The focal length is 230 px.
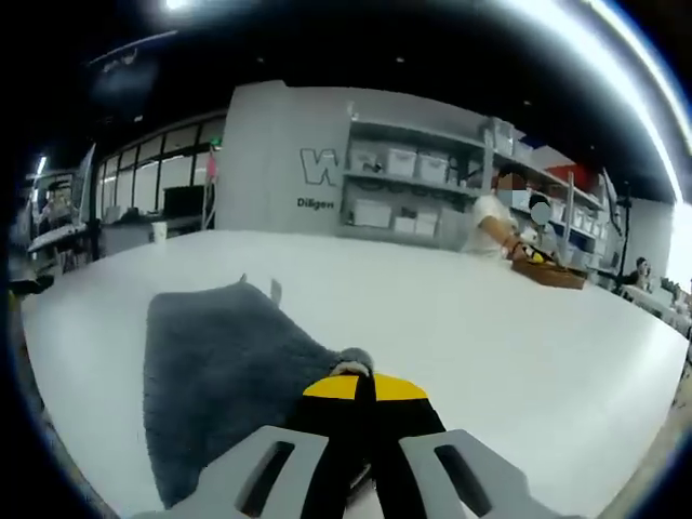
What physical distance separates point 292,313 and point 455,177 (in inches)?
111.93

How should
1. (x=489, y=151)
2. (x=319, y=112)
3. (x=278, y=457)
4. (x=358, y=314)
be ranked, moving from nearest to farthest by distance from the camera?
(x=278, y=457), (x=358, y=314), (x=489, y=151), (x=319, y=112)

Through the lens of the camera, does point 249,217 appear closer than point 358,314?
No

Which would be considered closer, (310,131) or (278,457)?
(278,457)

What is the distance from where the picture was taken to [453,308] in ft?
1.35

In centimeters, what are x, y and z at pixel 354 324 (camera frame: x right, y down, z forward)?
(-0.4, 8.2, 32.9)

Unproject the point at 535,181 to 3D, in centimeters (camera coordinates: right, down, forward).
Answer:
(256.7, -126.0, 236.5)

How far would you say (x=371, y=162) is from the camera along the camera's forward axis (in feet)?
7.38

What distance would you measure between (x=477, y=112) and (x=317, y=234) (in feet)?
9.74

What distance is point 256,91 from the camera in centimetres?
222.2

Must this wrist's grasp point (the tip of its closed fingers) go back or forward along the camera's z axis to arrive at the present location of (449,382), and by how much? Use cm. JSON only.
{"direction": "forward", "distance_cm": 8.6}

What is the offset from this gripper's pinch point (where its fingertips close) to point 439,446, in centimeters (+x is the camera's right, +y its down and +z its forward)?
(1.4, -0.2, -7.7)

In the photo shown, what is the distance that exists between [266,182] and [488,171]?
8.801 feet

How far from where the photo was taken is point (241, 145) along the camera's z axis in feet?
8.03

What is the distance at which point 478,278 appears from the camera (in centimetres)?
64.5

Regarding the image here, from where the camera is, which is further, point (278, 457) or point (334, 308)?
point (334, 308)

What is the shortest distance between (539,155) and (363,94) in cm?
300.4

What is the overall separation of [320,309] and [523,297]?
0.53 m

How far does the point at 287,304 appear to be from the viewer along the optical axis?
0.37 metres

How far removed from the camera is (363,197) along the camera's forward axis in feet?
8.60

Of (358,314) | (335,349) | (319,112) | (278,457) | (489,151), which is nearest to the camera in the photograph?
(278,457)

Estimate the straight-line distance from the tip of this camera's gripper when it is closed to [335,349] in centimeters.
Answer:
14.5

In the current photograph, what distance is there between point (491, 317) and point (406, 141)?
2.58m

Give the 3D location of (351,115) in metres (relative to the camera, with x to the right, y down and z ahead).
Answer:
(-0.063, -1.928, 2.407)

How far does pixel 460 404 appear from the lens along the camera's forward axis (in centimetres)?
17.9

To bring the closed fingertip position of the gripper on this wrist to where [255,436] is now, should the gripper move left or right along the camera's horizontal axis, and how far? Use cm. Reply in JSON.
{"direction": "left", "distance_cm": 4.3}

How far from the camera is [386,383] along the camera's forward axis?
0.10 metres
